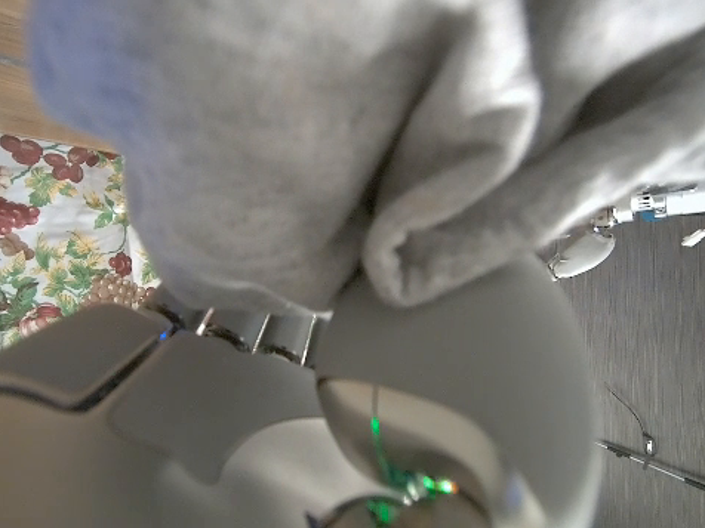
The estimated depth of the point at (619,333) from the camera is 1.749 m.
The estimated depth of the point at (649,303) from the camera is 1.680 m.
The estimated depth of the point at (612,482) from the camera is 1.722 m.
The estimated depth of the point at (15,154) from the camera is 0.518 m.
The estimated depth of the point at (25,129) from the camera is 0.489 m.
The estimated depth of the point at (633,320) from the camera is 1.719 m.
